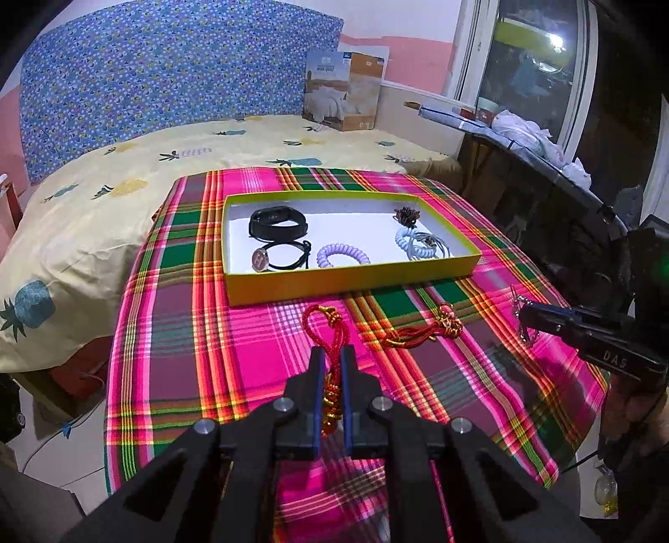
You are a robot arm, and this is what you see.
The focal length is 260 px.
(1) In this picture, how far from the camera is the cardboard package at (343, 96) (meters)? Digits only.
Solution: 1.157
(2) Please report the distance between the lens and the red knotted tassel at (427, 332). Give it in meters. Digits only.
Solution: 0.211
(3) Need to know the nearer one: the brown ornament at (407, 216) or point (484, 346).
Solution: point (484, 346)
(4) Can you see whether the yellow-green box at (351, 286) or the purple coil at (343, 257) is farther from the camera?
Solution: purple coil
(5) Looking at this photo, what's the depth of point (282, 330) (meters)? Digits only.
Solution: 0.192
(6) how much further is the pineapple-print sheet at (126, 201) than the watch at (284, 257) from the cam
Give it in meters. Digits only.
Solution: 0.181
